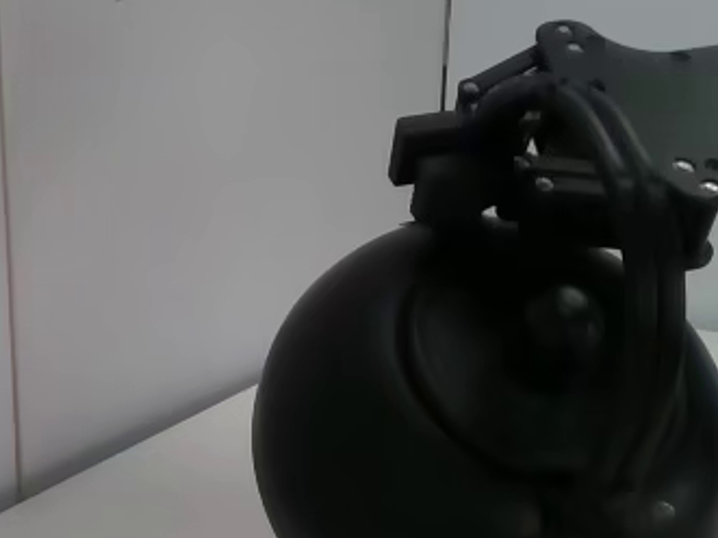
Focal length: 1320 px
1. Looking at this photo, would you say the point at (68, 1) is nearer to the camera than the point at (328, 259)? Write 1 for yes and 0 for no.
1
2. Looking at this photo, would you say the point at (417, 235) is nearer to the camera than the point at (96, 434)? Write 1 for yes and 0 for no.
1
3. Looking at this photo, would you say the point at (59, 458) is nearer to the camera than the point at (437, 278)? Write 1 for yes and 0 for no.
0
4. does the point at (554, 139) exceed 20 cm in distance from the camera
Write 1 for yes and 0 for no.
1
